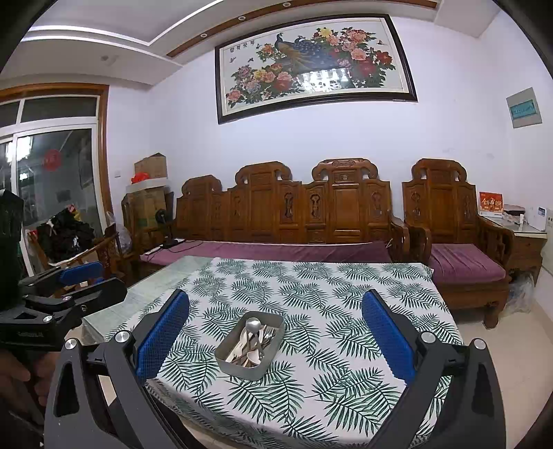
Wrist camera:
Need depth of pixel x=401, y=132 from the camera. About 1321 mm.
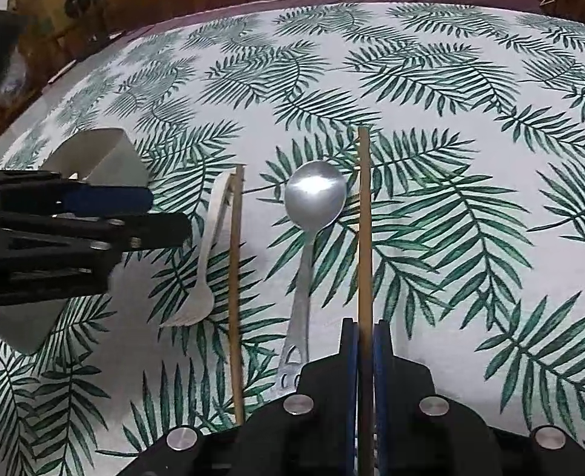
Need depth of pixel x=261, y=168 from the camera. About 299 mm.
